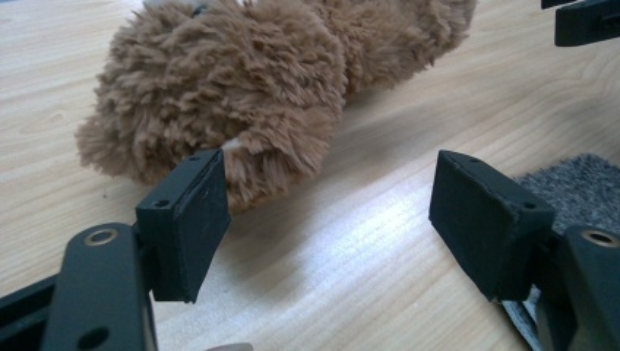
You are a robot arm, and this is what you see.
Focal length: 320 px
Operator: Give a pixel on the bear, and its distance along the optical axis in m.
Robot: [242, 88], 0.13 meters
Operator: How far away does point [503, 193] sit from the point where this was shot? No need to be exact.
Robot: 0.08 meters
